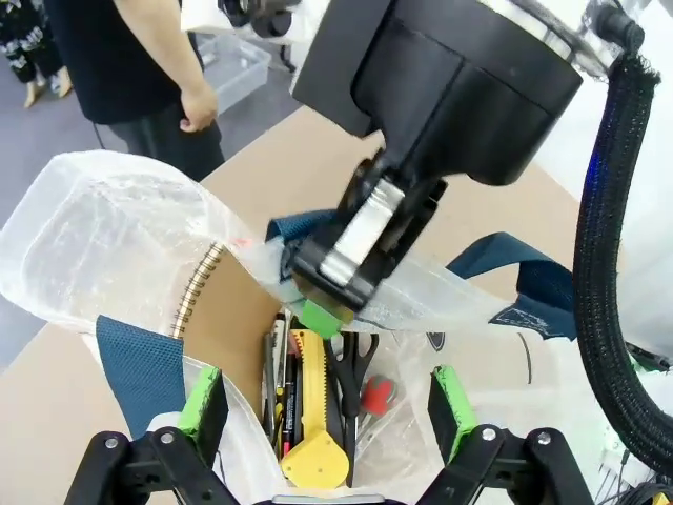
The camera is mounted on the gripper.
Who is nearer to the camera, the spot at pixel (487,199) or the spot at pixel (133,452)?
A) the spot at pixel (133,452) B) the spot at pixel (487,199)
A

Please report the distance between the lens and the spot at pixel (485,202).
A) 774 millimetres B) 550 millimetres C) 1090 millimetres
B

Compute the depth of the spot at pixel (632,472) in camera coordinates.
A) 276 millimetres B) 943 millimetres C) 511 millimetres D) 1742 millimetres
C

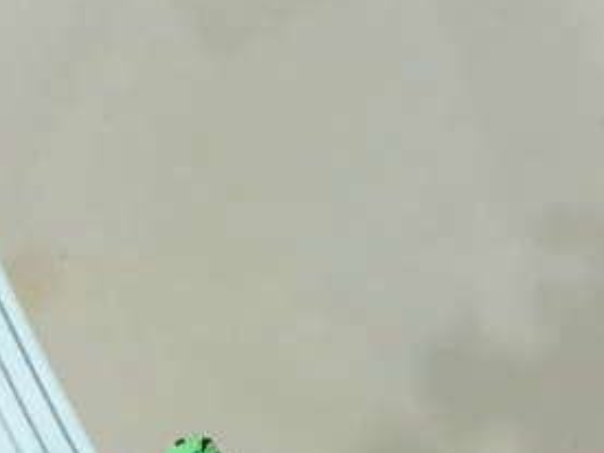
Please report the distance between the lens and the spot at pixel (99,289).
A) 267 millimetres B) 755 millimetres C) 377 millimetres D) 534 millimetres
D

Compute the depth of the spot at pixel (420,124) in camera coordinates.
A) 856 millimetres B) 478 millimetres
B

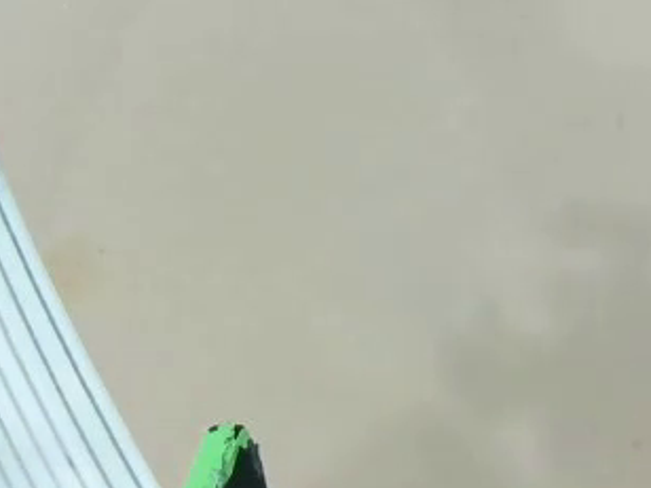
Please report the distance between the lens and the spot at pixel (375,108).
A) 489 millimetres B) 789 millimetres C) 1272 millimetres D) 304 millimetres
A

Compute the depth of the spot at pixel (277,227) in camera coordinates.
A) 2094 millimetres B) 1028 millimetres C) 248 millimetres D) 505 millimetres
D

